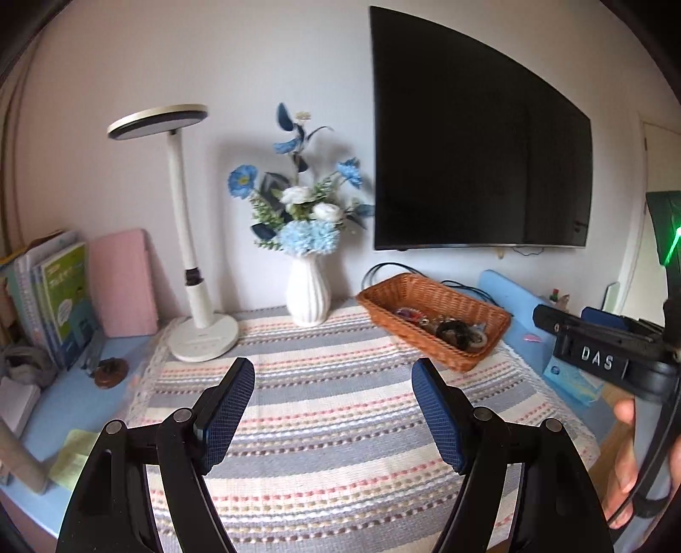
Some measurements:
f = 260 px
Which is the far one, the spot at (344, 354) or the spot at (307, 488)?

The spot at (344, 354)

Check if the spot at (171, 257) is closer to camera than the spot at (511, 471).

No

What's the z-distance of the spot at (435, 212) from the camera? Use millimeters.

508 mm

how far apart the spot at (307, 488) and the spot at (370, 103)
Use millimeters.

697 mm

